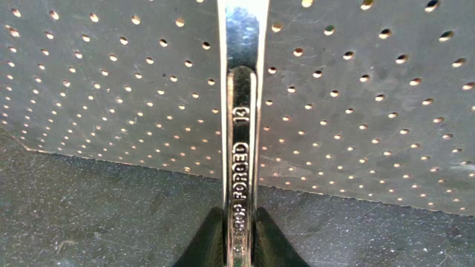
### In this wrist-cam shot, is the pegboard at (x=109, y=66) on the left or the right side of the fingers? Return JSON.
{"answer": "left"}

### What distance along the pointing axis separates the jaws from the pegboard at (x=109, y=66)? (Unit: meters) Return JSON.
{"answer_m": 0.092}

